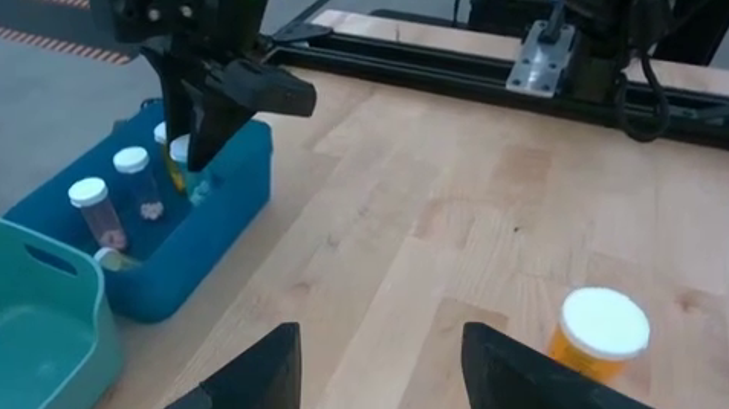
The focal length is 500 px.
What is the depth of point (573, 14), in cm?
47.4
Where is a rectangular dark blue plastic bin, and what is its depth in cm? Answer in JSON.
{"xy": [179, 243], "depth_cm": 33.5}
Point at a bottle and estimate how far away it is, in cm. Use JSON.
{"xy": [132, 167], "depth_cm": 38.4}
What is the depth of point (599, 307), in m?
0.273
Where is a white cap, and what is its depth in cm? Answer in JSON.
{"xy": [604, 322], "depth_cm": 26.6}
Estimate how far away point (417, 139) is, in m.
0.504
